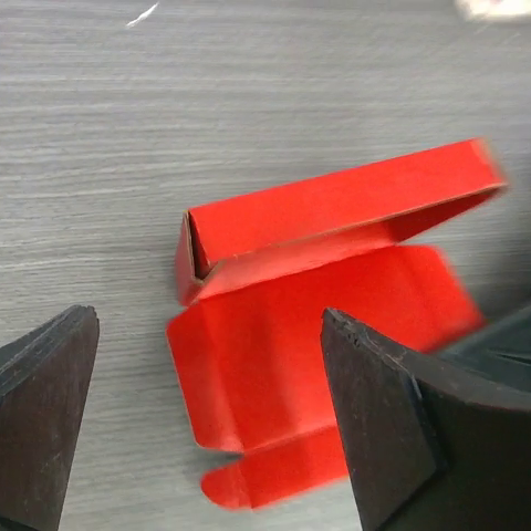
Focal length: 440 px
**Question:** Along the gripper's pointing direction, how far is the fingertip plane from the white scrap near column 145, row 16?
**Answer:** about 20.0 centimeters

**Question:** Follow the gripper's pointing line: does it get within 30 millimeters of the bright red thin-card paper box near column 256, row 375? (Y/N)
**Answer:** N

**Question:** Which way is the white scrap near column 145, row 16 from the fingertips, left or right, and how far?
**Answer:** left by 3.9 centimeters

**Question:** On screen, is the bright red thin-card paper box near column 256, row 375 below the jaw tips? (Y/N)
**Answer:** Y

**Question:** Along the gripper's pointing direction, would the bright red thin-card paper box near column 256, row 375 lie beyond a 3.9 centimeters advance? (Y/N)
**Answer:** N

